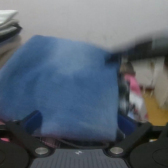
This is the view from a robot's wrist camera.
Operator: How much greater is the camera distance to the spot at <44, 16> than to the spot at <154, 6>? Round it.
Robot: approx. 8 inches
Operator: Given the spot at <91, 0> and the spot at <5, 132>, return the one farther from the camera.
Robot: the spot at <91, 0>
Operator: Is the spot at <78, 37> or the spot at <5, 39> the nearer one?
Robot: the spot at <5, 39>
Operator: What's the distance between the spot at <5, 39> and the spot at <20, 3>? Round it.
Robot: approx. 45 inches
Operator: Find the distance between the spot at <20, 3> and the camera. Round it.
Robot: approx. 40 inches
